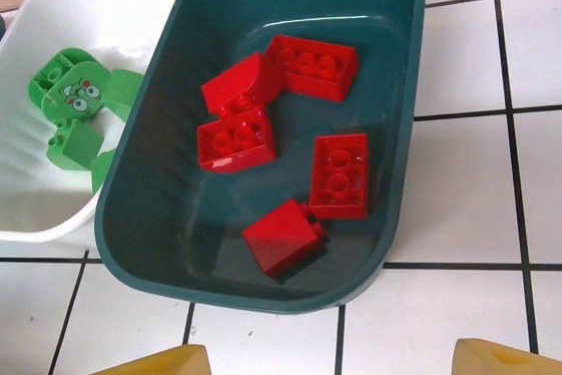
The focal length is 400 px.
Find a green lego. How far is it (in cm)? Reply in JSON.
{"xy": [76, 142], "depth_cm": 30.8}
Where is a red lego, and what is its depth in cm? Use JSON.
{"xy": [322, 68], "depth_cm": 27.0}
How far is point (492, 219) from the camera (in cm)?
22.6
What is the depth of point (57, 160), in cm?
31.0
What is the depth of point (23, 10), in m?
0.32
